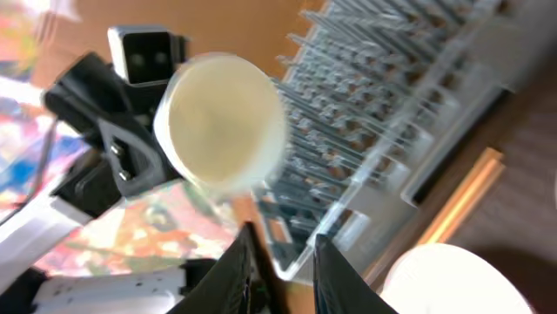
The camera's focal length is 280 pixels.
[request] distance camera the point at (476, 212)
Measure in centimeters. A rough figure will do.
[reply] It's about 27 cm away.
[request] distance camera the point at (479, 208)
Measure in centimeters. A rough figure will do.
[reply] It's about 27 cm away.
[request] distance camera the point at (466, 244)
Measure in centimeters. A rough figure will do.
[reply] It's about 27 cm away.
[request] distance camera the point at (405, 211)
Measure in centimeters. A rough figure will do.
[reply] It's about 32 cm away.
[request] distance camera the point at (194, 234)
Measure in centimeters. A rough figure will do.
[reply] It's about 122 cm away.
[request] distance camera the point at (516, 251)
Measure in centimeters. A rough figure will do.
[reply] It's about 24 cm away.
